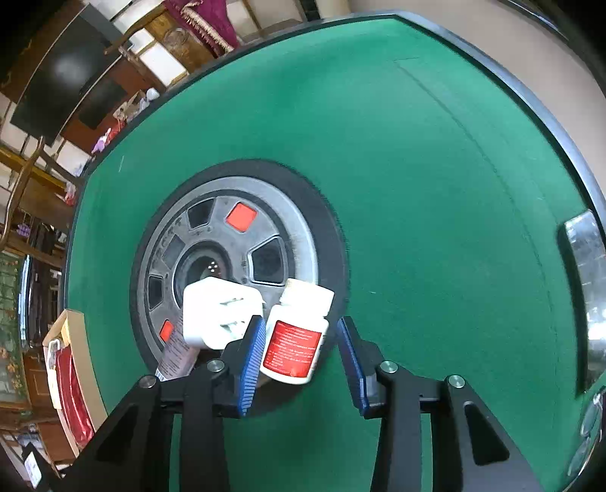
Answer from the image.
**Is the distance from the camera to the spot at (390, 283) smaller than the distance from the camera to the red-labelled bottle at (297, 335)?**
no

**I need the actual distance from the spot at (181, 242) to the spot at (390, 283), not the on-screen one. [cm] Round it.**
18 centimeters

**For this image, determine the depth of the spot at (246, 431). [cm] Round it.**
14 centimeters

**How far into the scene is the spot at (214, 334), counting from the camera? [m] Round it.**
0.11 meters

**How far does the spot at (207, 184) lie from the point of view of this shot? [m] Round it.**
0.21 meters

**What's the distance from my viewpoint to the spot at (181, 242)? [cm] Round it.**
20 centimeters

